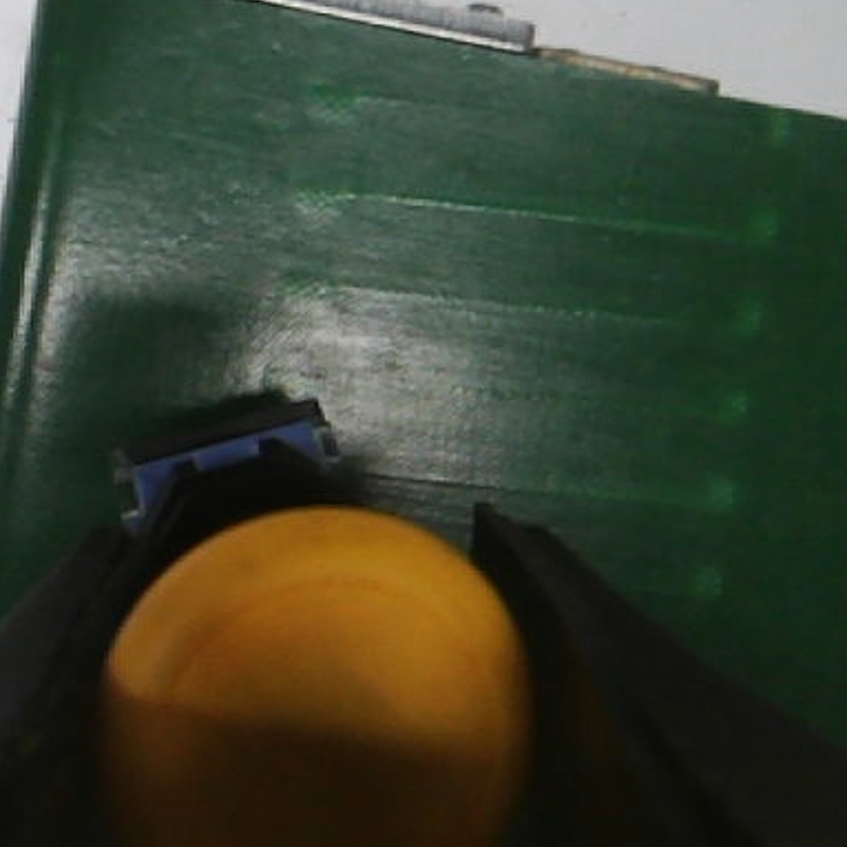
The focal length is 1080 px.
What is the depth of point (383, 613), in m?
0.097
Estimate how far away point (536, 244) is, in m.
0.177
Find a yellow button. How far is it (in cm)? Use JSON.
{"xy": [315, 688], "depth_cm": 9.5}
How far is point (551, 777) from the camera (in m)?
0.099
